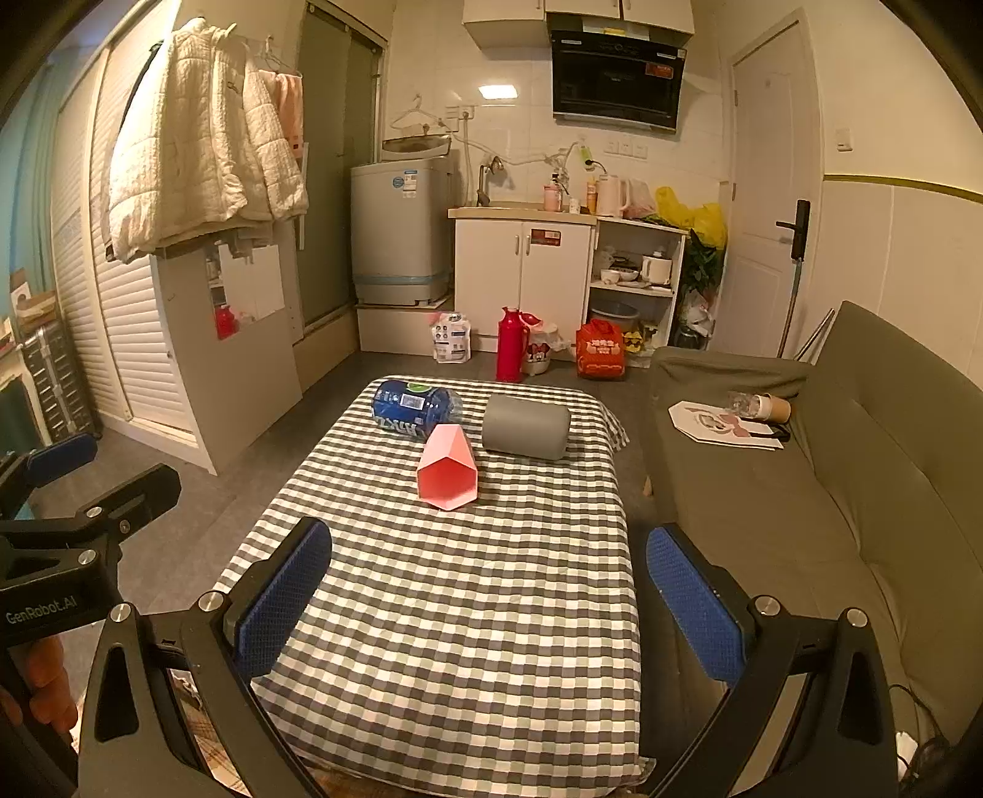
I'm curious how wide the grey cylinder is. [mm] 67 mm.
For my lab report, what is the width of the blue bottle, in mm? 73 mm.
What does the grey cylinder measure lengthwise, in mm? 103 mm.
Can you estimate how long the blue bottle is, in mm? 121 mm.
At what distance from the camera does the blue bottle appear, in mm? 478 mm.
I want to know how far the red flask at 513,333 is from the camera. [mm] 1654 mm.
